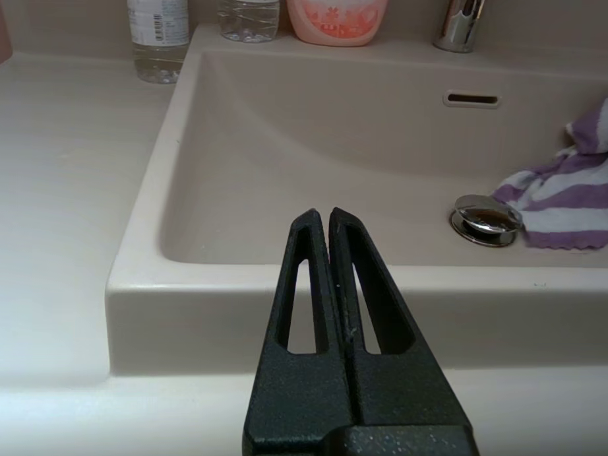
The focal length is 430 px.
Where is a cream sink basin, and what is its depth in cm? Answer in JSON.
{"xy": [308, 126], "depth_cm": 45.4}
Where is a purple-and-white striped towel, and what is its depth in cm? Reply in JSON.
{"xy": [586, 196], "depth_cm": 42.1}
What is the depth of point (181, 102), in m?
0.292
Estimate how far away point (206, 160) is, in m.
0.309
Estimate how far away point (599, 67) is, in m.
0.495
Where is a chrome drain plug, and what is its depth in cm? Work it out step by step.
Location: (486, 222)
Edge pixels: (454, 205), (516, 236)
Apparent span = √((516 − 454)² + (236 − 205)²) = 69 px
Actual span ≈ 6.5 cm
Distance = focal length × actual span / apparent span = 430 × 6.5 / 69 = 40.5 cm
